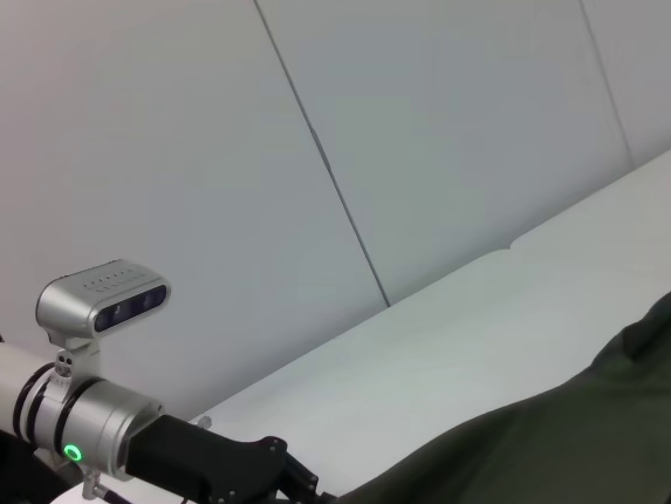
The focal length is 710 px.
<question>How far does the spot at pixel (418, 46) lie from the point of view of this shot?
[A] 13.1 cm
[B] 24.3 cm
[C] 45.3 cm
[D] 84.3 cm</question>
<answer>[D]</answer>
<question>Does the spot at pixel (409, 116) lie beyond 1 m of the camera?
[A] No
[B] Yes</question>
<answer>[A]</answer>
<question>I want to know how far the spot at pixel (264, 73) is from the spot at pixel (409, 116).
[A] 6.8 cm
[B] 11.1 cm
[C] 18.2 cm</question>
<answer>[C]</answer>
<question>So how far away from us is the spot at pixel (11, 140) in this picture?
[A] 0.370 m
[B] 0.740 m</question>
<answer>[B]</answer>
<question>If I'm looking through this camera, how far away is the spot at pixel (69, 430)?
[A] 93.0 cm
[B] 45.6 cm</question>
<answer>[B]</answer>
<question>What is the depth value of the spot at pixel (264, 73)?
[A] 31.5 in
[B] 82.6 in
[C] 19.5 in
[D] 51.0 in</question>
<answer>[A]</answer>
